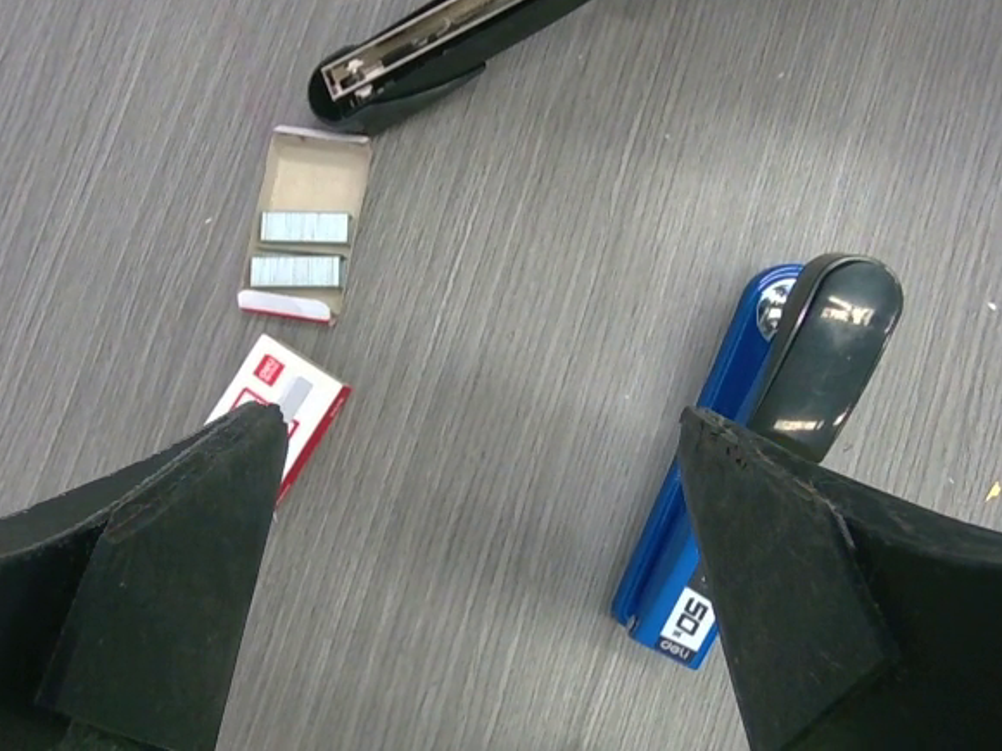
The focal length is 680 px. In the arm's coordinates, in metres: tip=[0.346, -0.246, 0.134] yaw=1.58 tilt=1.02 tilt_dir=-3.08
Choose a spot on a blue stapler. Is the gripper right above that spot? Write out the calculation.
Blue stapler: at (660, 603)
Spot straight below the gripper: (507, 428)
Gap right in the picture ≈ 0.051 m
Gap up in the picture ≈ -0.056 m
Picture right, in the arm's axes = (cos(yaw), sin(yaw)) = (cos(1.58), sin(1.58)) = (-0.009, 1.000)
Picture up, in the arm's axes = (-sin(yaw), cos(yaw)) = (-1.000, -0.009)
Move = gap right × picture right + gap up × picture up = 0.051 × (-0.009, 1.000) + (-0.056) × (-1.000, -0.009) = (0.056, 0.052) m
Goal = tip + move = (0.346, -0.246) + (0.056, 0.052) = (0.402, -0.194) m
Length of the move = √(0.056² + 0.052²) = 0.076 m
Lined up (within 0.02 m)? 0.076 ≥ 0.02, so no
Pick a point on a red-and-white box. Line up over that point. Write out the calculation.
Red-and-white box: at (273, 375)
Spot straight below the gripper: (507, 428)
Gap right in the picture ≈ -0.089 m
Gap up in the picture ≈ 0.020 m
Picture right, in the arm's axes = (cos(yaw), sin(yaw)) = (cos(1.58), sin(1.58)) = (-0.009, 1.000)
Picture up, in the arm's axes = (-sin(yaw), cos(yaw)) = (-1.000, -0.009)
Move = gap right × picture right + gap up × picture up = -0.089 × (-0.009, 1.000) + 0.020 × (-1.000, -0.009) = (-0.019, -0.089) m
Goal = tip + move = (0.346, -0.246) + (-0.019, -0.089) = (0.327, -0.335) m
Length of the move = √((-0.019)² + (-0.089)²) = 0.091 m
Lined up already (within 0.02 m)? 0.091 ≥ 0.02, so no
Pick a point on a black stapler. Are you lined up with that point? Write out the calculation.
Black stapler: at (374, 85)
Spot straight below the gripper: (507, 428)
Gap right in the picture ≈ -0.050 m
Gap up in the picture ≈ 0.129 m
Picture right, in the arm's axes = (cos(yaw), sin(yaw)) = (cos(1.58), sin(1.58)) = (-0.009, 1.000)
Picture up, in the arm's axes = (-sin(yaw), cos(yaw)) = (-1.000, -0.009)
Move = gap right × picture right + gap up × picture up = -0.050 × (-0.009, 1.000) + 0.129 × (-1.000, -0.009) = (-0.129, -0.051) m
Goal = tip + move = (0.346, -0.246) + (-0.129, -0.051) = (0.217, -0.297) m
Length of the move = √((-0.129)² + (-0.051)²) = 0.139 m
Lined up (within 0.02 m)? 0.139 ≥ 0.02, so no
